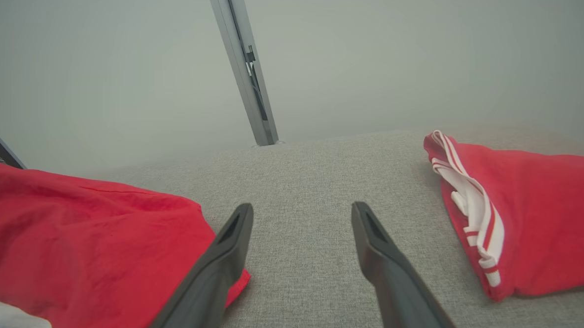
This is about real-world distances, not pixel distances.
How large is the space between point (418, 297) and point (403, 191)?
0.718 ft

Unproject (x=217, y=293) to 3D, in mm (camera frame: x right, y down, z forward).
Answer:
(-22, 37, 67)

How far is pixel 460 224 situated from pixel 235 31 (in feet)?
2.08

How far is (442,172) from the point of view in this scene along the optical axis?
0.23m

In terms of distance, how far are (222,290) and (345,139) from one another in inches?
14.95

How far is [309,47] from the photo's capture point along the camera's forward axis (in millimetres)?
621

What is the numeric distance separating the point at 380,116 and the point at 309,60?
24.0 cm

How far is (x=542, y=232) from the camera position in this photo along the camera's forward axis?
163 millimetres

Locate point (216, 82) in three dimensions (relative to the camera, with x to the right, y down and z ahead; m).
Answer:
(-0.203, -0.219, 0.692)

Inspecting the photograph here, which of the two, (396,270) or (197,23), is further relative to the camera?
(197,23)

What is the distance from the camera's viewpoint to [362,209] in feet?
0.31

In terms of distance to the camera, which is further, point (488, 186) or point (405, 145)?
point (405, 145)

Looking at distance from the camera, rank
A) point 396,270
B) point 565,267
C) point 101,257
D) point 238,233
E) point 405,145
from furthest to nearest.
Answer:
point 405,145 → point 101,257 → point 565,267 → point 238,233 → point 396,270

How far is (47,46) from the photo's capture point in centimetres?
69.7

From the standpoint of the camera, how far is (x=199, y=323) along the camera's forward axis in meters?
0.06

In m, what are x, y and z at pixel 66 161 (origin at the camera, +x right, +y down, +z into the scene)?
(-0.850, -0.010, 0.928)

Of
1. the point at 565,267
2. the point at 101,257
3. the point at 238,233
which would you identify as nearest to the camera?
the point at 238,233

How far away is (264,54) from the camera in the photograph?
0.65m

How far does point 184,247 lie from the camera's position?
20.1cm

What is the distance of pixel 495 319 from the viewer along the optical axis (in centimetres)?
14.1

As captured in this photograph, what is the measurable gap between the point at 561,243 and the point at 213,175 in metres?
0.38

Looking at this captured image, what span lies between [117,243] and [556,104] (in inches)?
36.04

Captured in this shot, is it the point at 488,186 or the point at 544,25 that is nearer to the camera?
the point at 488,186
